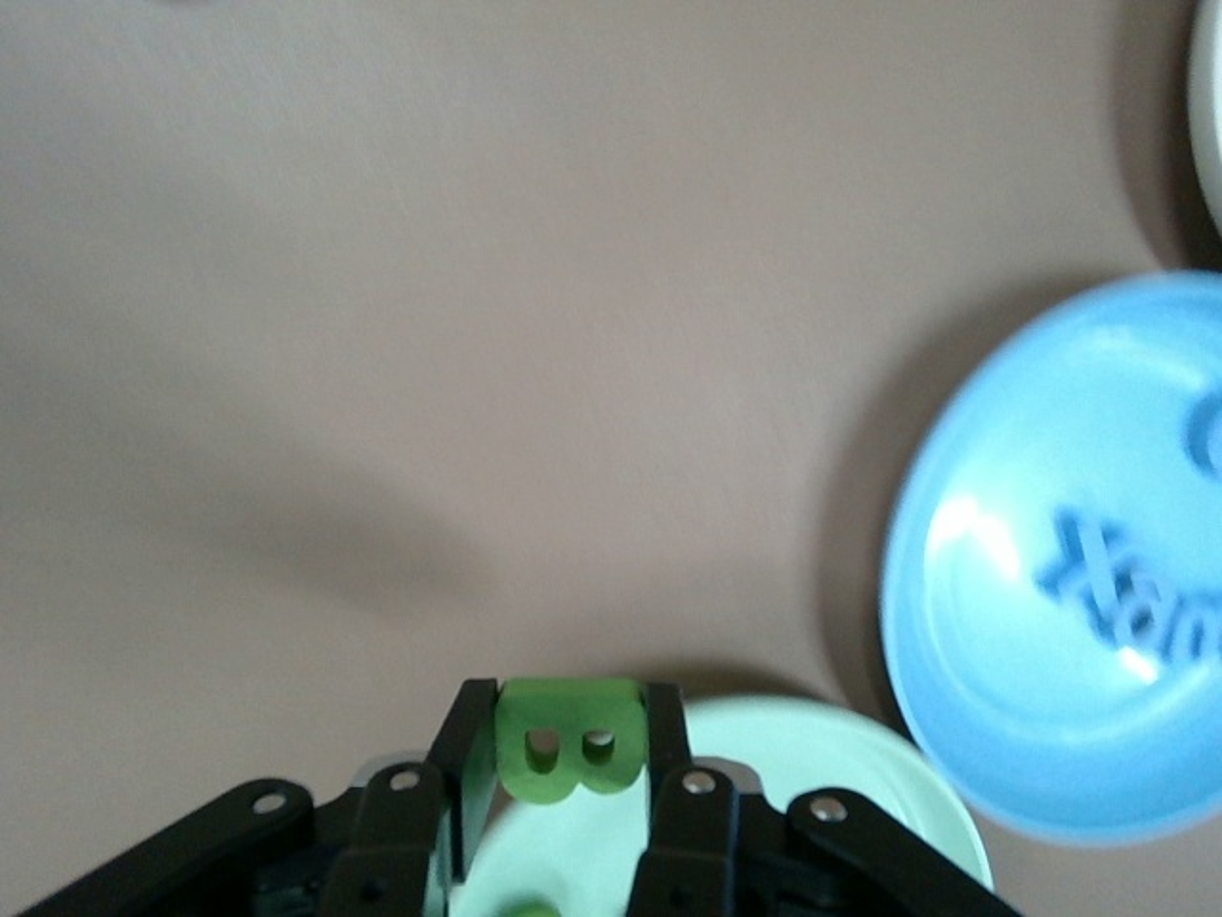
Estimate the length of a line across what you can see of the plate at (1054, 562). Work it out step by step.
True span ≈ 19.0 cm
Edges: (1052, 312), (1052, 837)
Span in pixels = 837 - 312 = 525 px
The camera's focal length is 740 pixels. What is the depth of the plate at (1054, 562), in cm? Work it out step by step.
Depth = focal length × true span / span in pixels = 740 × 19.0 / 525 = 26.8 cm
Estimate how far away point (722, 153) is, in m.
0.230
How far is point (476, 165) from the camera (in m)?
0.218
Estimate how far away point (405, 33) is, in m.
0.210
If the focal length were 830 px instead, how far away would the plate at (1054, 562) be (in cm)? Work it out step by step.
Depth = focal length × true span / span in pixels = 830 × 19.0 / 525 = 30.0 cm
